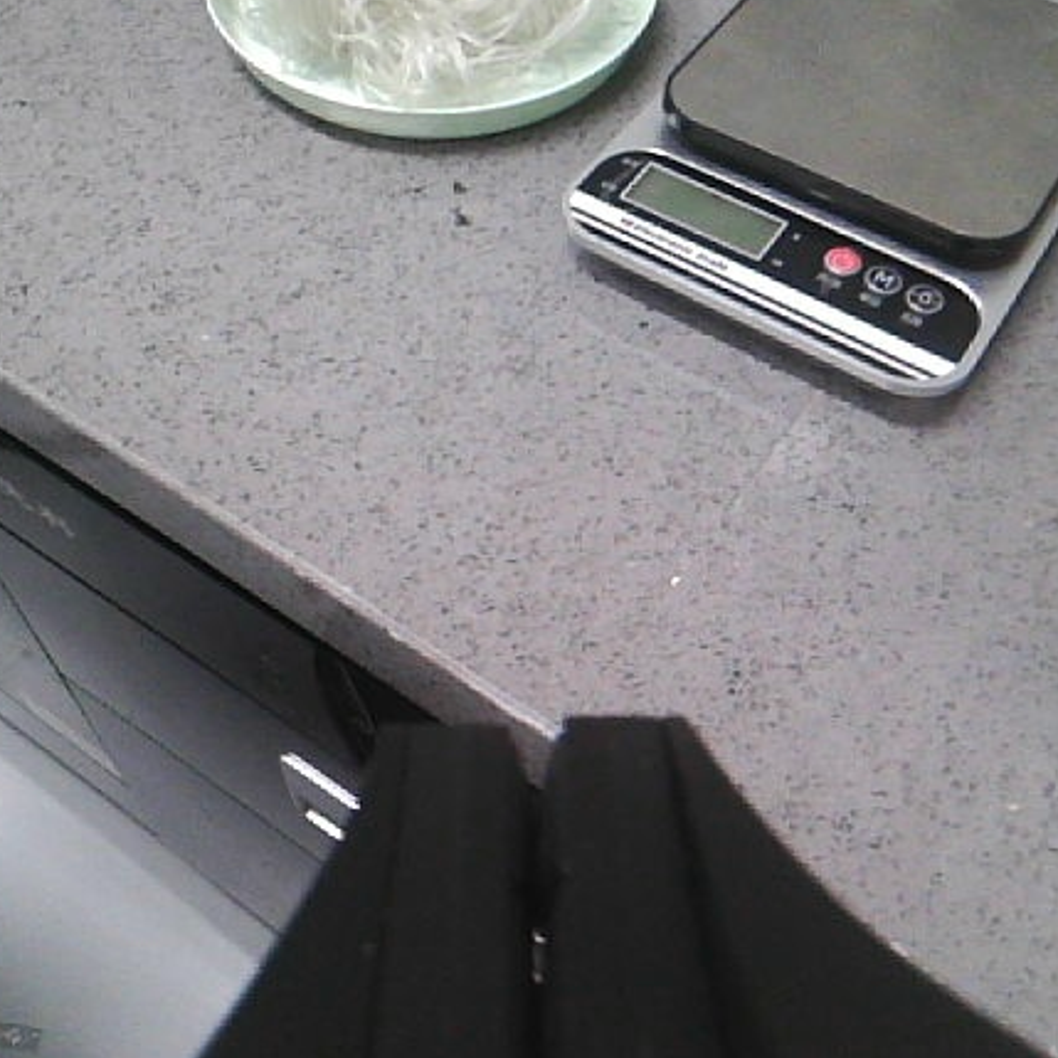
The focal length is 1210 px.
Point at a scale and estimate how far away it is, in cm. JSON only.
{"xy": [857, 168], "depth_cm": 41.0}
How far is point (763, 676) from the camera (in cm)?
33.9
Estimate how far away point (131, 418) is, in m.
0.387
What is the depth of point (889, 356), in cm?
38.1
